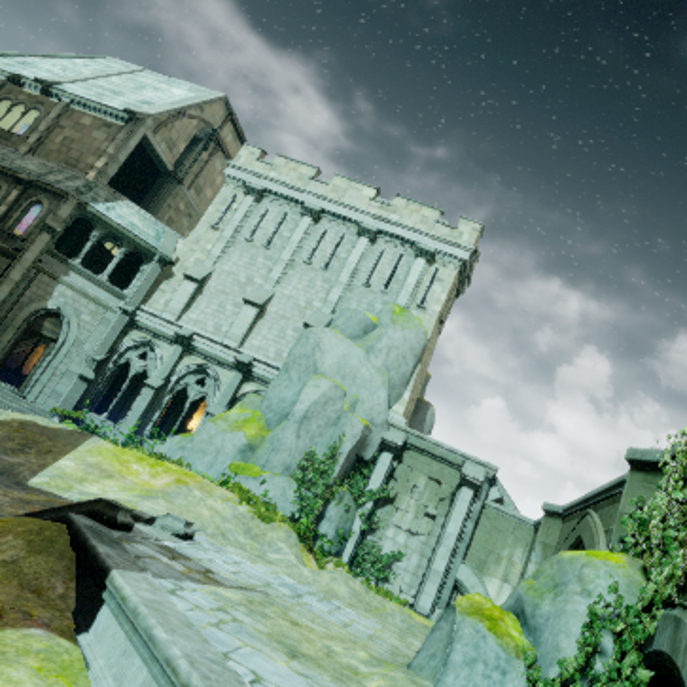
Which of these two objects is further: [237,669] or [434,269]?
[434,269]

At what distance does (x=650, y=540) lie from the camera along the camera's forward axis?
9.30 m

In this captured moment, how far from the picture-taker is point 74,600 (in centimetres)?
872

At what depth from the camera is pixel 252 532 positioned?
19.6m

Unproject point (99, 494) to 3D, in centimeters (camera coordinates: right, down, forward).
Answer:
(-640, 387, 1715)

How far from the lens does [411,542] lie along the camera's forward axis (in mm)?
24499

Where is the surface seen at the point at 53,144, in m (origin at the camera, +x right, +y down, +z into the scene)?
(-14.62, -10.30, 31.16)

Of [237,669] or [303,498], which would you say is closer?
[237,669]

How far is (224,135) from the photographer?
38019 mm

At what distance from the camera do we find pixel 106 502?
10947 mm

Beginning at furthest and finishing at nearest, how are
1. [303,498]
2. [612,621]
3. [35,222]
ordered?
[35,222], [303,498], [612,621]

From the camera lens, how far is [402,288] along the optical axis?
28.7m

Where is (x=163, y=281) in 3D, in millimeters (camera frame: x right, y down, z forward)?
(-8743, -3284, 30422)

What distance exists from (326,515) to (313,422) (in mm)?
3459

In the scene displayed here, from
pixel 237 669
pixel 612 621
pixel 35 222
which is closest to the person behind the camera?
pixel 237 669

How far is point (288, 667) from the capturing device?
7526 millimetres

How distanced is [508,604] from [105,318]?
23.9 m

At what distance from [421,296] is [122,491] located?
15.9m

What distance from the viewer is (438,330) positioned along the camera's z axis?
30.1m

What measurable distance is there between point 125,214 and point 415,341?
15486 mm

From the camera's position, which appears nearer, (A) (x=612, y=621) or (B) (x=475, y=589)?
(A) (x=612, y=621)

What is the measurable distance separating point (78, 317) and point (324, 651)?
23346 millimetres

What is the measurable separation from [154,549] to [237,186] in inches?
958
